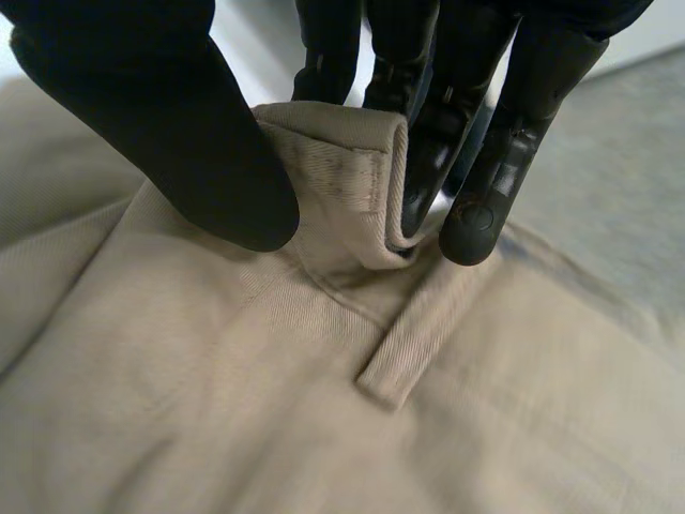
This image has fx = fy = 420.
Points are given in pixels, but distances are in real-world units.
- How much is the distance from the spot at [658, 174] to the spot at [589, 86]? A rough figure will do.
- 24 centimeters
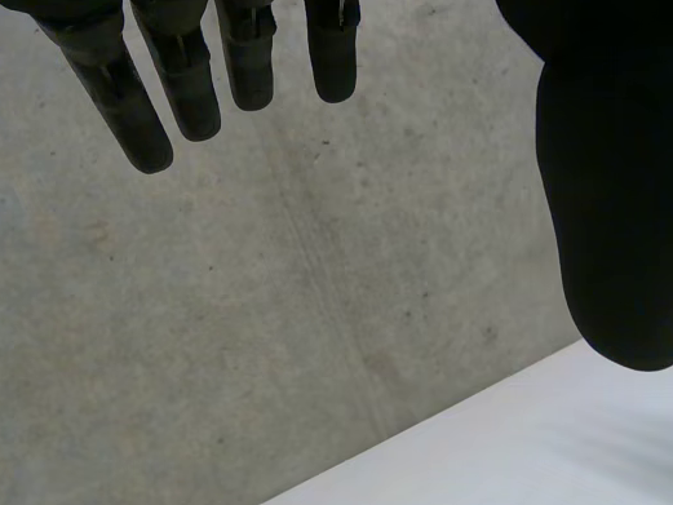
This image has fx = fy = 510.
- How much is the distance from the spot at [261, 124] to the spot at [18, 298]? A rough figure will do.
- 38 centimeters
